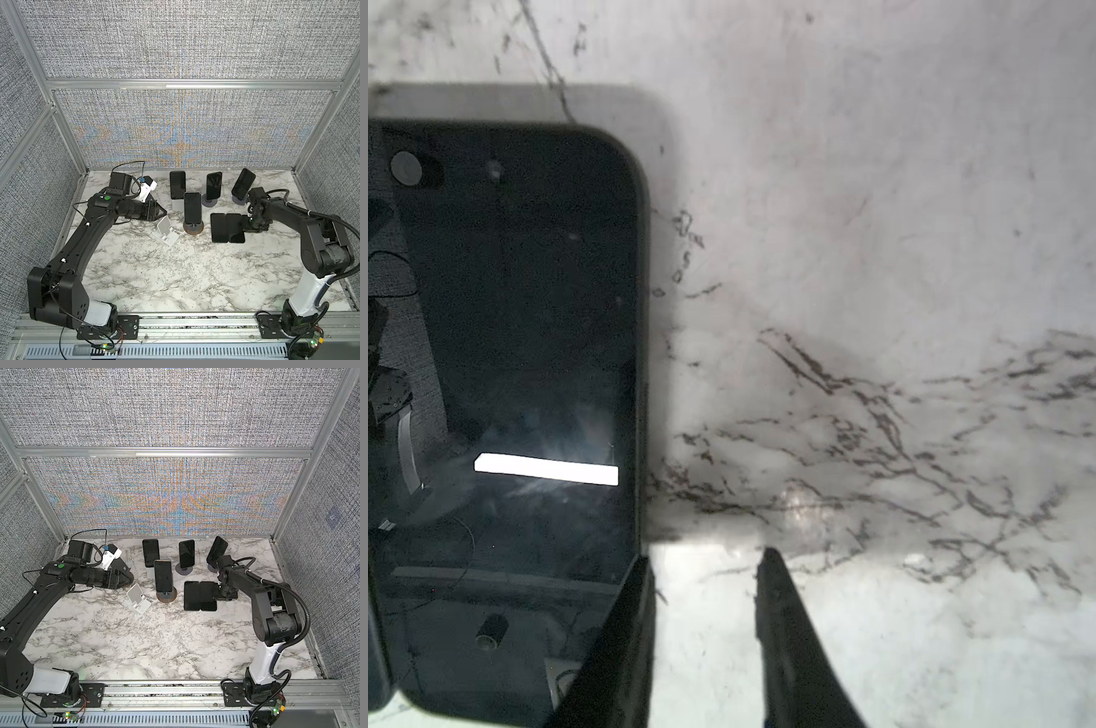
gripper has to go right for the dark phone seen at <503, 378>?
no
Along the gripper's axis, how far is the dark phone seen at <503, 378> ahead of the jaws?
1.5 cm
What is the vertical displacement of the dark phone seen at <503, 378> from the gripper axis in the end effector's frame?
4.3 cm up
